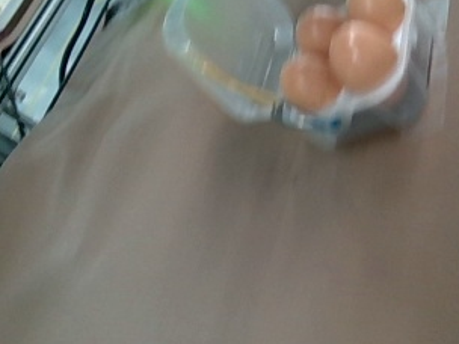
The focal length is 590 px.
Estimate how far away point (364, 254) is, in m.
0.338
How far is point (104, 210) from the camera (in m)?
0.594
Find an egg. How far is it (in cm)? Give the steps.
Position in the image: (361, 50)
Opposite edges: (337, 78), (384, 31)
Size in pixels = √((384 - 337)² + (78 - 31)²) = 66 px
True size ≈ 4.3 cm
Depth = focal length × true size / size in pixels = 590 × 4.3 / 66 = 38.4 cm
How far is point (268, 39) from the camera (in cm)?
44.3
